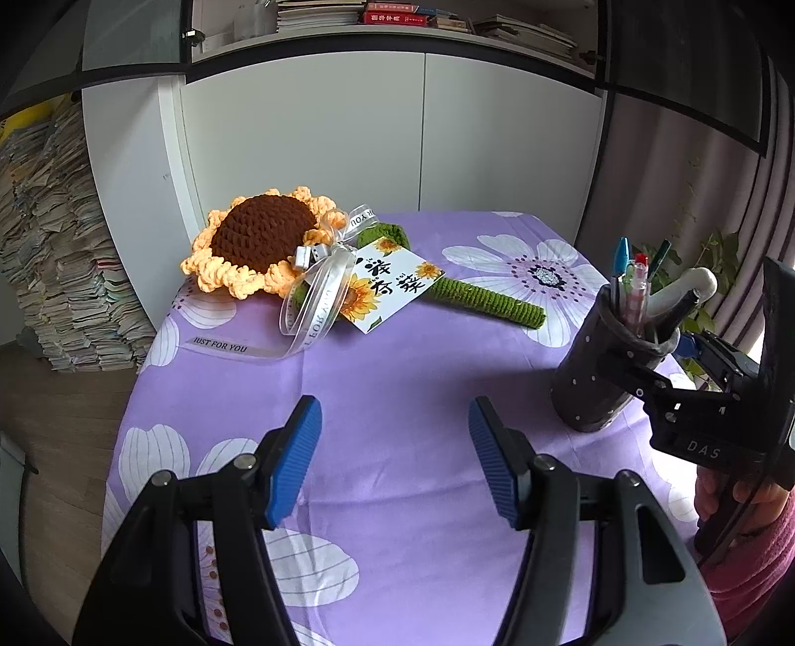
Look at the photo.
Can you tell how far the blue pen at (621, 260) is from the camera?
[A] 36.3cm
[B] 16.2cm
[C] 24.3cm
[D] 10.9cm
B
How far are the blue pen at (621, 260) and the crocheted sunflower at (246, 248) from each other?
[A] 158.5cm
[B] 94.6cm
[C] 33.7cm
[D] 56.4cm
C
